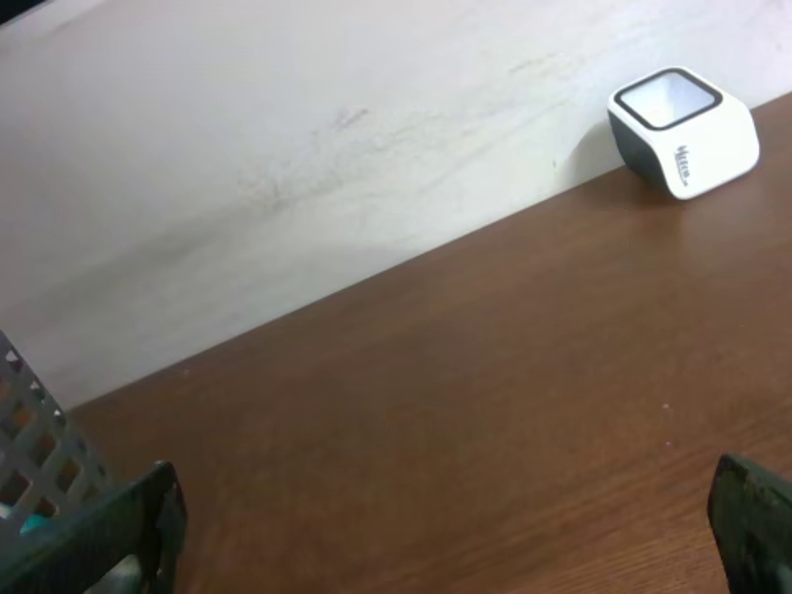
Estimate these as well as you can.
Query: is the grey basket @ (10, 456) left of the jaws
(Y/N)
Result: Y
Query: What is the remaining forward travel for the fingers to reach the grey basket? Round it. Say it as you would aloud.
Result: Fifteen centimetres
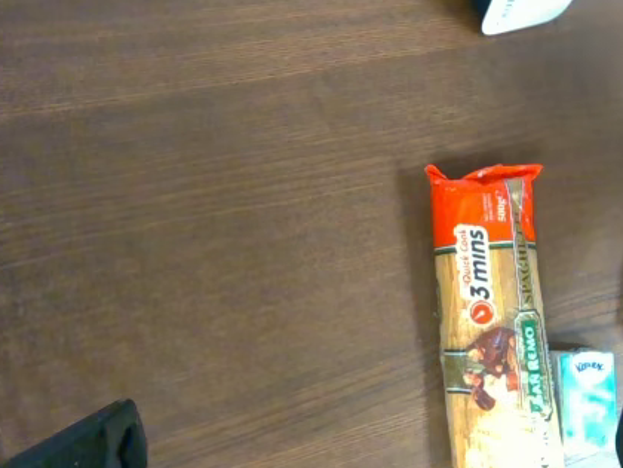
Query: is the long package @ (496, 361) left of the jaws
(Y/N)
Result: N
Query: What is the remaining forward travel for the fingers to reach the long package @ (496, 361)? Round it. Say it as you would aloud.
Result: Twenty-one centimetres
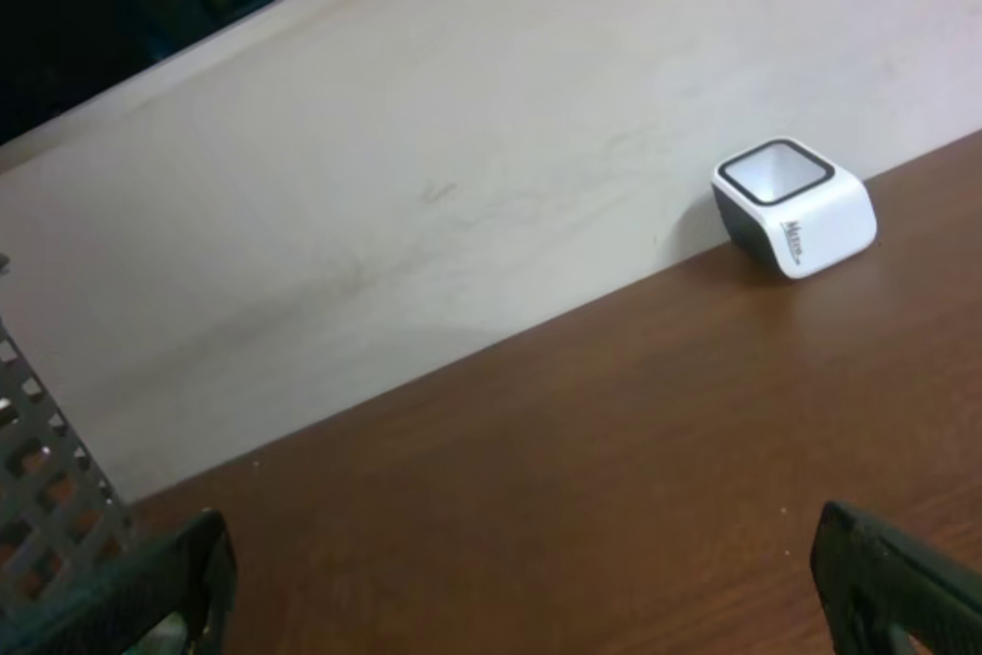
Query: is the grey basket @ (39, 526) left of the jaws
(Y/N)
Result: Y
Query: What is the remaining forward travel for the fingers to reach the grey basket? Round it. Say it as you would aloud.
Result: Fourteen centimetres
